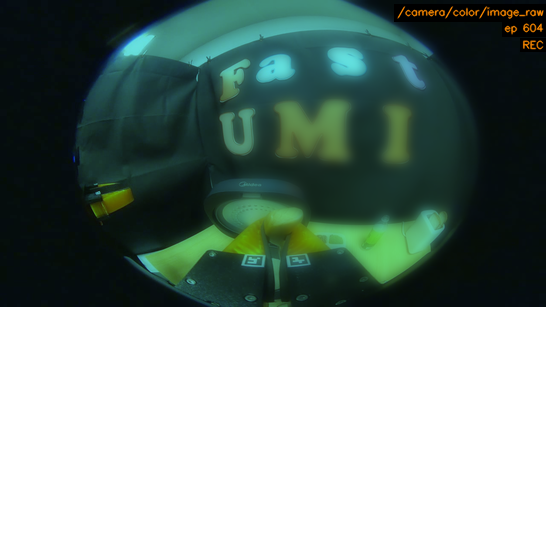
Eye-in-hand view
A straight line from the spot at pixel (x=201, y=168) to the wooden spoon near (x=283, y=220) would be 107 centimetres long.
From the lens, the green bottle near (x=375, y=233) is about 32 centimetres away.
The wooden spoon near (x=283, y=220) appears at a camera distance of 10 centimetres.
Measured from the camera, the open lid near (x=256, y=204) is 26 centimetres away.
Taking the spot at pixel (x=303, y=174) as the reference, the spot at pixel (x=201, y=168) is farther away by 31 centimetres.
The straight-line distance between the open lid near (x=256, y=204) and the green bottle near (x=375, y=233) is 47 centimetres.
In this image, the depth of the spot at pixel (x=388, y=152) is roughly 48 centimetres.
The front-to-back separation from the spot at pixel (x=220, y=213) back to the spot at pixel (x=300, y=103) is 35 centimetres.
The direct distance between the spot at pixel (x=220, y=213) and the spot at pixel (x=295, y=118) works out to 57 centimetres.
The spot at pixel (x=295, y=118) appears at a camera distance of 64 centimetres.
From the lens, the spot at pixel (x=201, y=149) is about 101 centimetres away.
